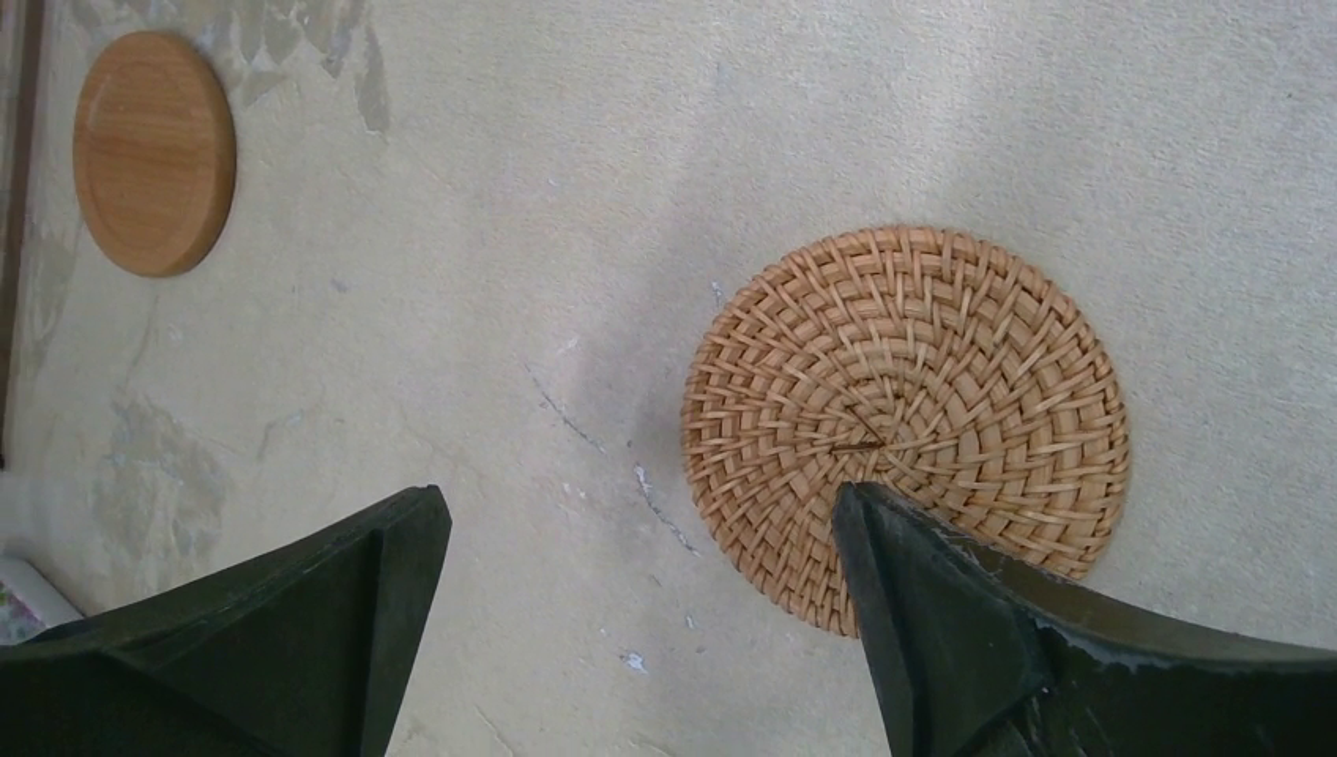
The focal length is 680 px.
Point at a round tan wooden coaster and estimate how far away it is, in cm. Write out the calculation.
Location: (902, 366)
Endpoints: (688, 475), (1111, 368)
Size in pixels = √((1111 − 688)² + (475 − 368)²) = 436 px
True size ≈ 9.9 cm
Depth = focal length × true size / size in pixels = 680 × 9.9 / 436 = 15.4 cm
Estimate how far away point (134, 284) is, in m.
0.274
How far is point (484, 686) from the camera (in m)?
0.217
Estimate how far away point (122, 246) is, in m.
0.263
